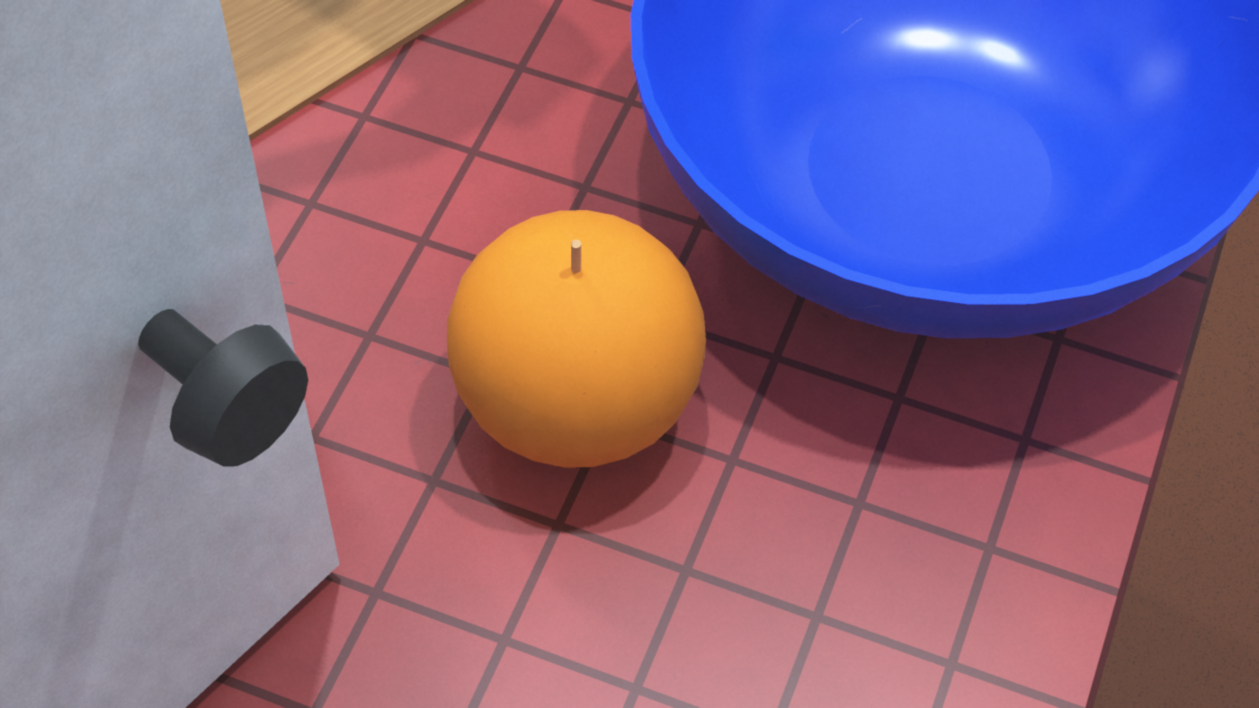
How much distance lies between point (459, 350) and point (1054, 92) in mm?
209

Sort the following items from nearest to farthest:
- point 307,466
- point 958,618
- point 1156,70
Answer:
point 307,466, point 958,618, point 1156,70

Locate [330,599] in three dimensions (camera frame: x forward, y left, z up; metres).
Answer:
(0.508, 0.075, -0.062)

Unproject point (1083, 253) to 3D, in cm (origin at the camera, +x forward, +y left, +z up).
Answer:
(56.3, -12.6, 2.8)

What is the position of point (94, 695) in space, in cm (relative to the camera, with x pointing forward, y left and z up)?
(44.6, 11.8, -7.6)

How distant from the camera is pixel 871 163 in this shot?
58.5 cm

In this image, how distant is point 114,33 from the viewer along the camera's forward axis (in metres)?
0.32

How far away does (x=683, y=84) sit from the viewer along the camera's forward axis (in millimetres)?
569

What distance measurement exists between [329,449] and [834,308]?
138 millimetres

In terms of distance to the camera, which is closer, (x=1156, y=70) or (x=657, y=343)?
(x=657, y=343)

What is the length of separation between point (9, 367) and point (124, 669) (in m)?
0.12

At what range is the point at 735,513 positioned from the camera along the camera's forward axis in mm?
524

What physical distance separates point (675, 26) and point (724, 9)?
24 mm

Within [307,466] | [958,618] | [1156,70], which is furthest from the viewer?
[1156,70]

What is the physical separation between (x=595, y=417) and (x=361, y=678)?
0.09 metres

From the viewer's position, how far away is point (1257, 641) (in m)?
1.55

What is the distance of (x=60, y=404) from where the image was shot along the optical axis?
0.37m

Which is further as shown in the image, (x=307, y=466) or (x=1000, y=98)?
(x=1000, y=98)

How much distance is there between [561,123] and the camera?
1.957 feet

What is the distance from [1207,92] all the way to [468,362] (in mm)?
227

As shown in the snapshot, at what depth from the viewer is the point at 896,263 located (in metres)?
0.56

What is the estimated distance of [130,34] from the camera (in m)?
0.33
